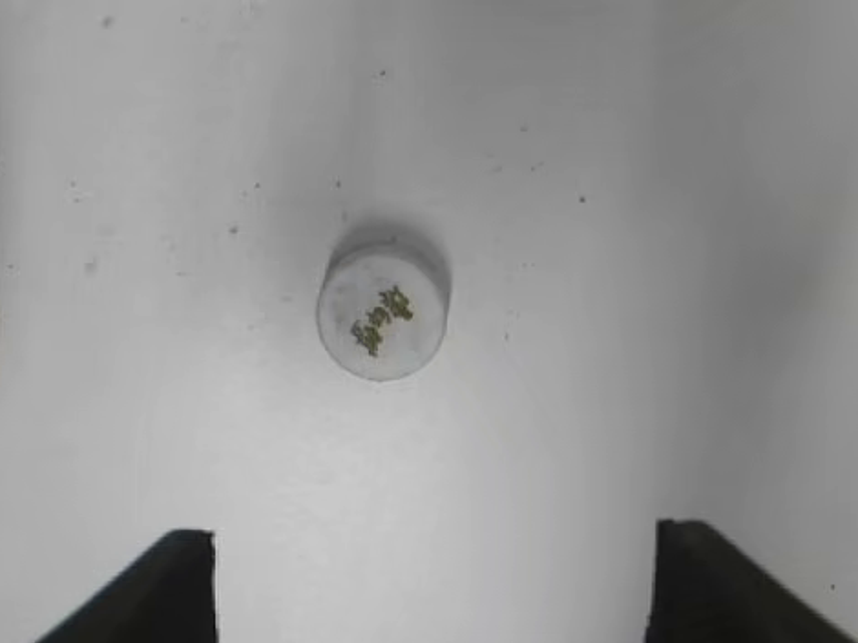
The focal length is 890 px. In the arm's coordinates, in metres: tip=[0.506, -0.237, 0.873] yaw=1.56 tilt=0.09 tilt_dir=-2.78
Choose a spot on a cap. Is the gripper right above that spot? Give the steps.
Cap: pixel (384, 315)
Where the gripper would land: (445, 375)
Offset right in the picture ~ -0.014 m
Offset up in the picture ~ 0.018 m
Picture right, in the arm's axes = (cos(yaw), sin(yaw)) = (cos(1.56), sin(1.56)) = (0.011, 1.000)
Picture up, in the arm's axes = (-sin(yaw), cos(yaw)) = (-1.000, 0.011)
Move = offset right * picture right + offset up * picture up = -0.014 * (0.011, 1.000) + 0.018 * (-1.000, 0.011) = (-0.018, -0.014) m
New position = tip + move = (0.506, -0.237) + (-0.018, -0.014) = (0.488, -0.251) m
Distance to move = sqrt((-0.018)**2 + (-0.014)**2) = 0.023 m
Lined up (within 0.02 m)? 0.023 >= 0.02, so no
